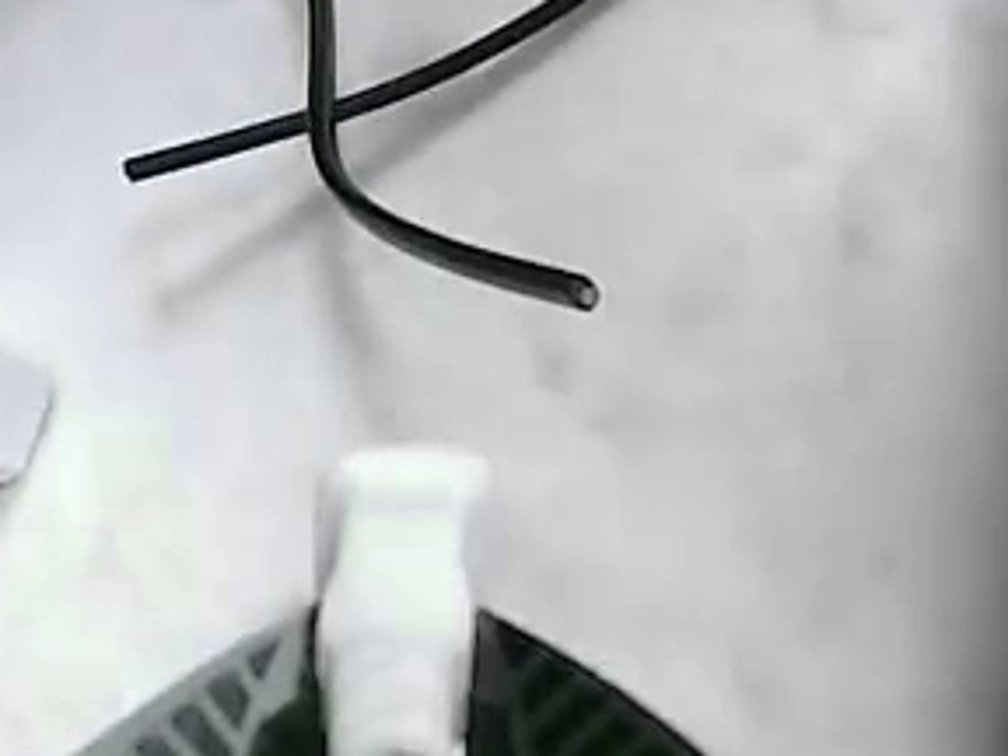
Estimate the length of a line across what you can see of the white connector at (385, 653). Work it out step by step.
Real span ≈ 1.2 cm
Edge pixels: (315, 650), (469, 657)
Span in the image = √((469 - 315)² + (657 - 650)²) = 154 px
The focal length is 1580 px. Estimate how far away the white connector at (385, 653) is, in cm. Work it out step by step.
Depth = focal length · real span / span in the image = 1580 · 1.2 / 154 = 12.3 cm
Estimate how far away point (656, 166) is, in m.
0.209
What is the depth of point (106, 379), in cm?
23.4
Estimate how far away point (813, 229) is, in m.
0.198
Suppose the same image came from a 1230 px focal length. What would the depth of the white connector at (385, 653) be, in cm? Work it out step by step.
Depth = focal length · real span / span in the image = 1230 · 1.2 / 154 = 9.6 cm
